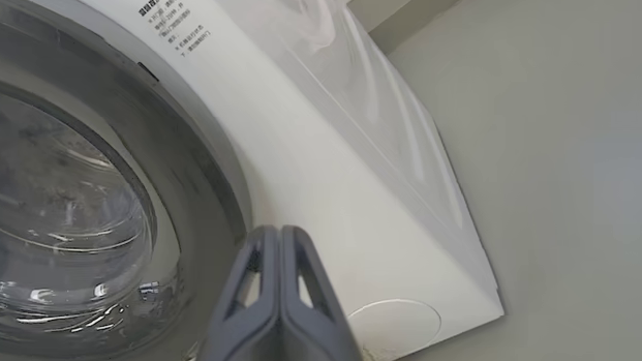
What's the straight distance from the surface at (493, 89) over to the surface at (461, 172)?
17.7 cm

Which lies at a shorter distance from the camera: the surface at (591, 323) or the surface at (613, 51)?
the surface at (591, 323)

Need to know the nearer one: the surface at (191, 99) or the surface at (604, 112).
the surface at (191, 99)

Find the distance between the surface at (200, 230) and the camera.
41.3 cm

Estimate, in the real 3D scene, the distance from the surface at (604, 112) to the surface at (191, 99).
57.0 cm

Please tell me the depth of the surface at (461, 172) as seen from the camera.
79.8 cm

